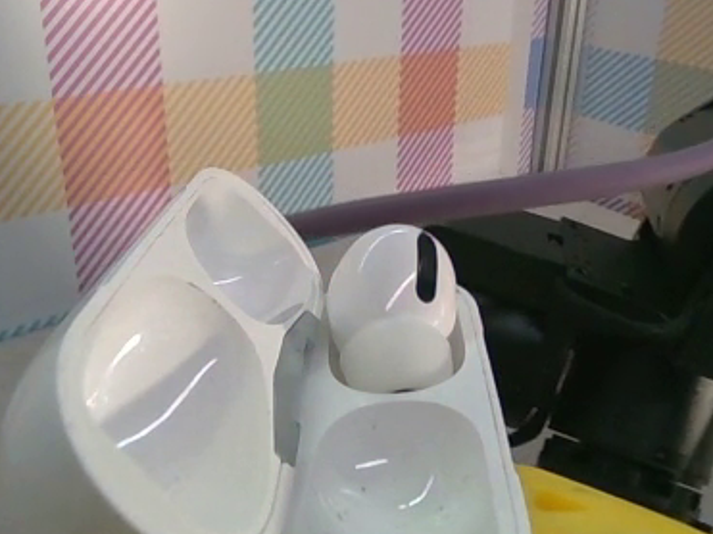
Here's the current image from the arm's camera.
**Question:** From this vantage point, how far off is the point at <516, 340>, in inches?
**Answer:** Roughly 9.5 inches.

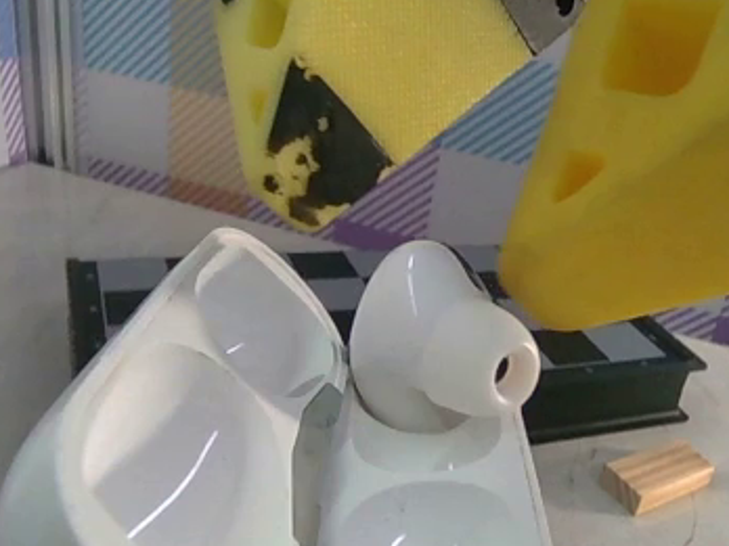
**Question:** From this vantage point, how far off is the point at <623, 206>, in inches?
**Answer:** Roughly 3.0 inches.

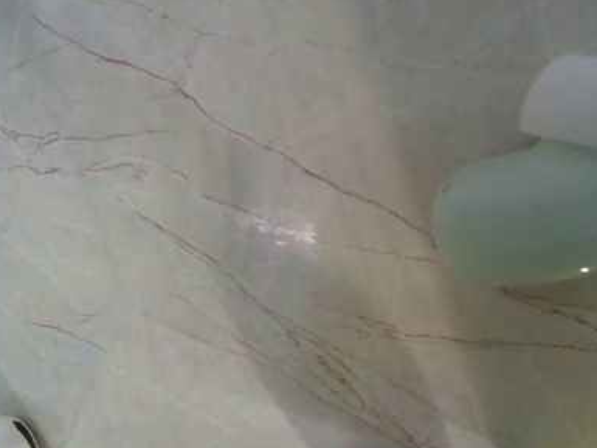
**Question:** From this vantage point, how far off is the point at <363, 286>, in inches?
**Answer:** Roughly 3.5 inches.

